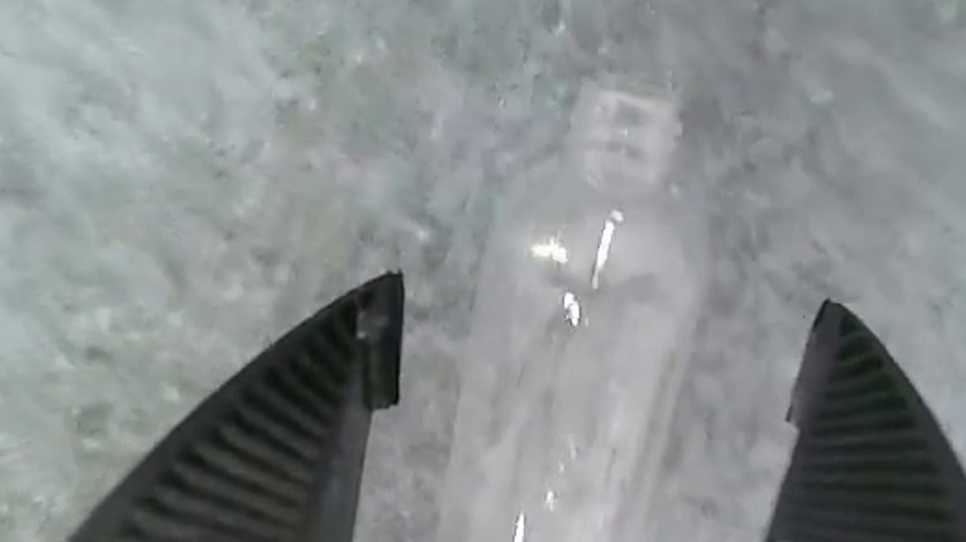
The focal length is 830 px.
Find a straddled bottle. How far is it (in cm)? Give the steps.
Pixel: (583, 337)
Opposite edges: (471, 337), (680, 373)
Span in the image = √((680 − 471)² + (373 − 337)²) = 212 px
True span ≈ 5.0 cm
Depth = focal length × true span ÷ span in the image = 830 × 5.0 ÷ 212 = 19.6 cm
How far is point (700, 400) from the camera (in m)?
0.20
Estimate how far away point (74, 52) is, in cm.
16.6
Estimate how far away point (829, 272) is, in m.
0.19
